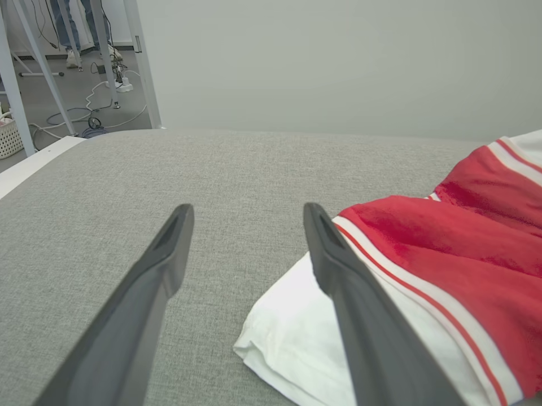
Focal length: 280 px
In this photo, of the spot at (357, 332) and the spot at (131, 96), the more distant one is the spot at (131, 96).
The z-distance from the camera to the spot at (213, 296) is 194 mm.
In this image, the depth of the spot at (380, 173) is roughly 318 mm.
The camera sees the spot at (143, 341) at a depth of 61 mm.
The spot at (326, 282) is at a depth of 84 mm.
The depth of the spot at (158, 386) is 153 mm.
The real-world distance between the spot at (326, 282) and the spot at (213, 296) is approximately 132 mm.
